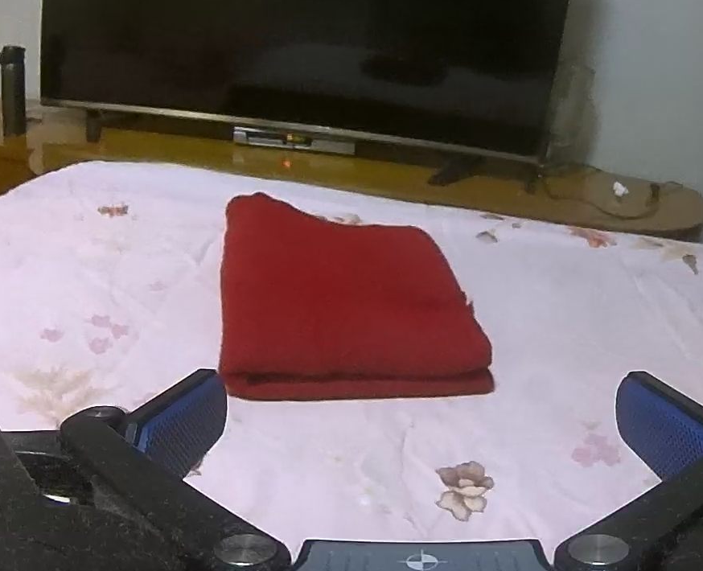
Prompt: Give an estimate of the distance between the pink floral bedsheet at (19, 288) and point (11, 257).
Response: 0.055m

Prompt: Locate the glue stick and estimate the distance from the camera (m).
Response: not found

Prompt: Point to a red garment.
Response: (342, 304)

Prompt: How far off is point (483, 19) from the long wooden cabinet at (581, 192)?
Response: 0.448m

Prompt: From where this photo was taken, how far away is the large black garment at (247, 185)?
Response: no large black garment in this image

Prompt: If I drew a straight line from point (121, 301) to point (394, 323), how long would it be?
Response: 0.211m

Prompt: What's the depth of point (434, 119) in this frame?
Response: 1.240m

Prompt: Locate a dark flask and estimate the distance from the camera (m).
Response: (15, 89), 1.181m

